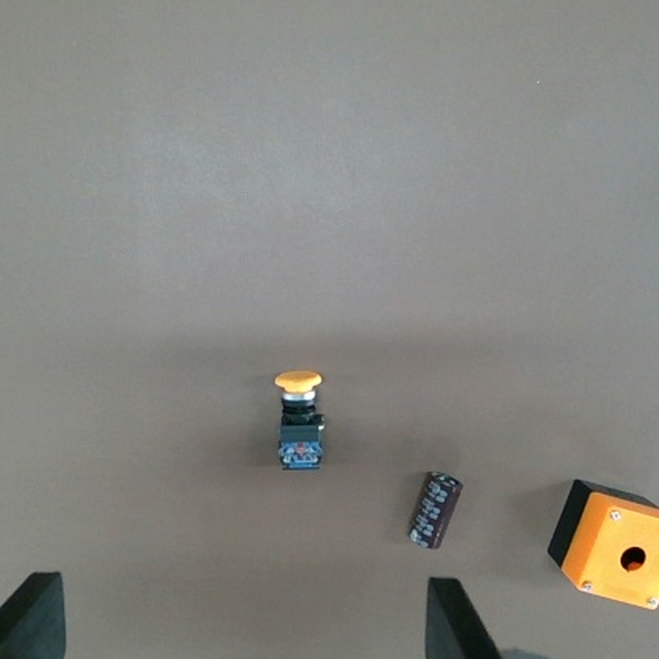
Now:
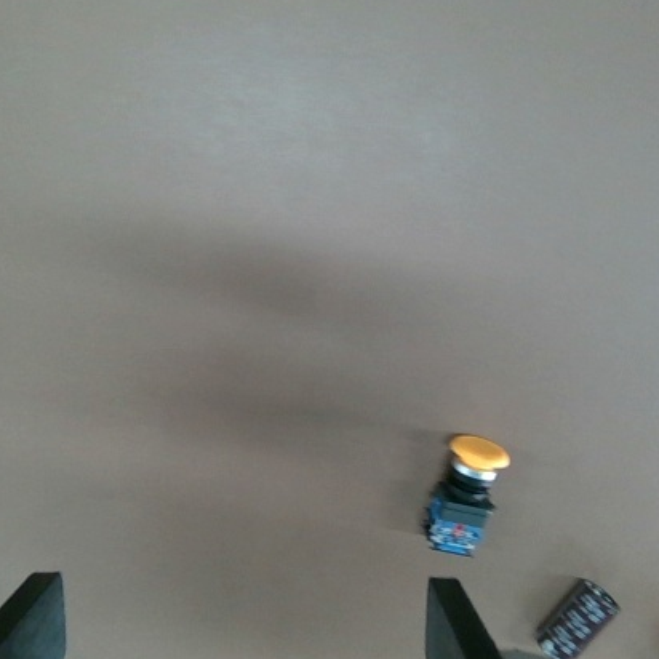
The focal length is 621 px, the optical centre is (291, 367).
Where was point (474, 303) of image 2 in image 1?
[260, 265]
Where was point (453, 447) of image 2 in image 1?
[277, 382]
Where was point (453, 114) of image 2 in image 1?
[197, 130]
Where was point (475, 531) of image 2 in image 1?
[314, 445]
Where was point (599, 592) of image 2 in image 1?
[443, 478]
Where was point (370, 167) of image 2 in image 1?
[149, 184]
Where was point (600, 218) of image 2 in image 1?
[334, 175]
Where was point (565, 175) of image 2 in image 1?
[295, 151]
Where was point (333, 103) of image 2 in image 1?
[109, 146]
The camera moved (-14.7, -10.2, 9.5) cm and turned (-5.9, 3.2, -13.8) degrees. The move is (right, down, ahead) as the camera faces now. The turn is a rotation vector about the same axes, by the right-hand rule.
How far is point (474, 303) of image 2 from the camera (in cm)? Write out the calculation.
Same point in image 1: (260, 265)
Lens distortion: small
Corrected for the turn = (260, 265) rotated by (5.9, -3.2, 13.8) degrees = (258, 189)
Parallax in x = 258 - 474 = -216 px
Pixels from centre = 258 - 291 = -33 px
Depth = (focal length * move right - pixels from centre * move ahead) / parallax = (621 * (-14.7) - (-33) * 9.5) / (-216) = (-9128.7 - (-313.5)) / (-216) = -8815.2 / (-216) = 40.8 cm
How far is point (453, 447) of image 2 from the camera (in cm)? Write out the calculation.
Same point in image 1: (277, 382)
Lens distortion: small
Corrected for the turn = (277, 382) rotated by (5.9, -3.2, 13.8) degrees = (247, 311)
Parallax in x = 247 - 453 = -206 px
Pixels from centre = 247 - 291 = -44 px
Depth = (focal length * move right - pixels from centre * move ahead) / parallax = (621 * (-14.7) - (-44) * 9.5) / (-206) = (-9128.7 - (-418)) / (-206) = -8710.7 / (-206) = 42.3 cm
